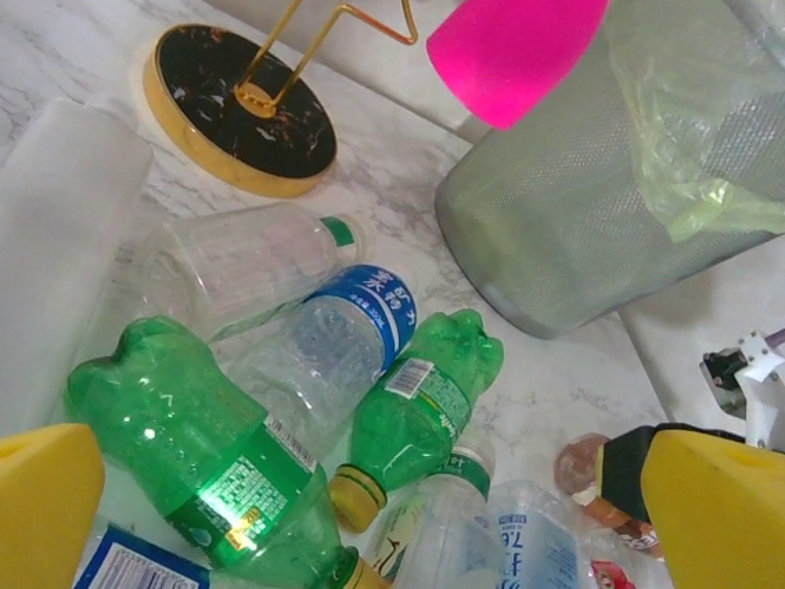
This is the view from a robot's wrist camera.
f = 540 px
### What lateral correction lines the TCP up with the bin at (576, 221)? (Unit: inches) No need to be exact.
right 6

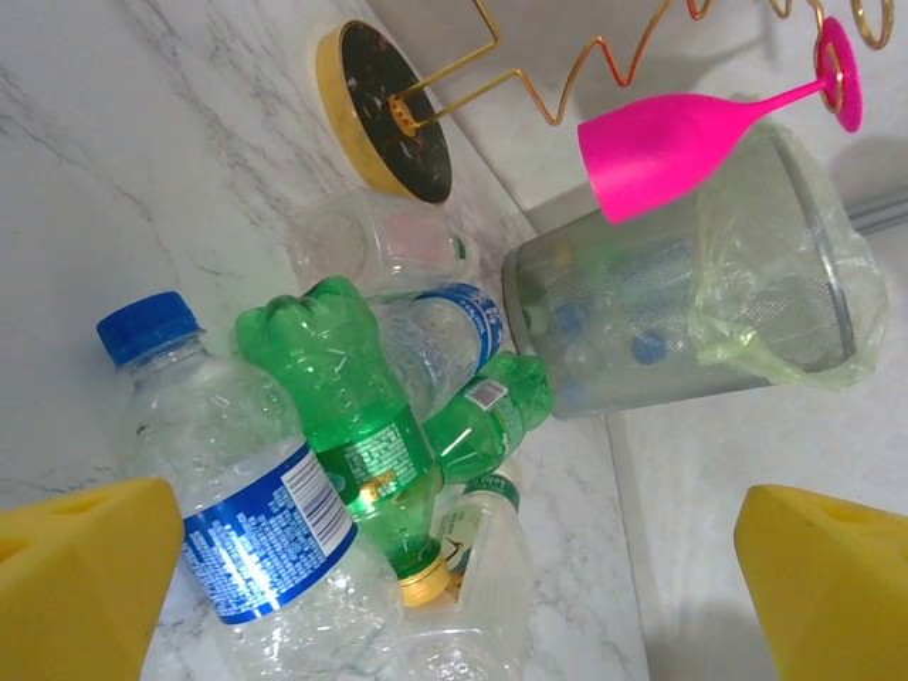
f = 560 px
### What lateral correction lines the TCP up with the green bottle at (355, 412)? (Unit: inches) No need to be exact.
left 2

